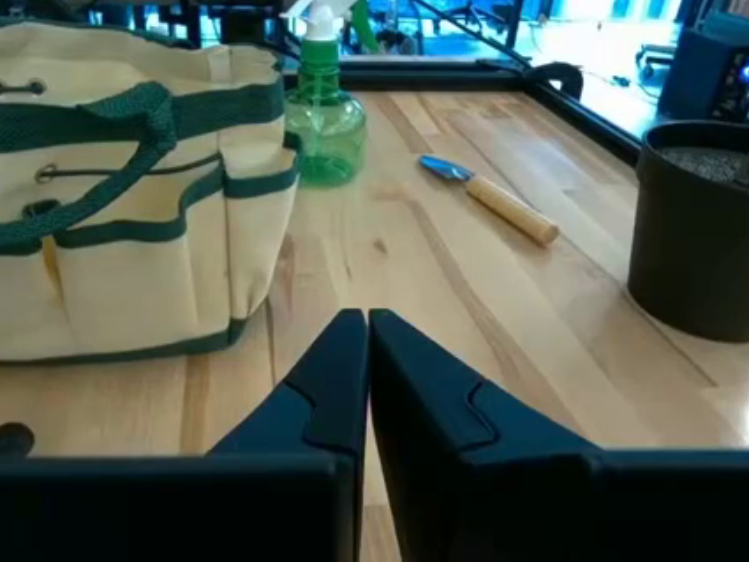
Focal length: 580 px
Would a hand coming straight in from the left edge of the frame pass the green spray bottle @ (326, 118)'s horizontal position before reaching the handle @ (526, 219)'s?
(A) no
(B) yes
(B)

Interpolating halfway from the green spray bottle @ (326, 118) toward the handle, is the new point to the left or right of where you started?
(A) left
(B) right
(B)

For someone standing behind the camera and looking the same way, is the dark plant pot @ (734, 252) to their right or left?
(A) left
(B) right
(B)

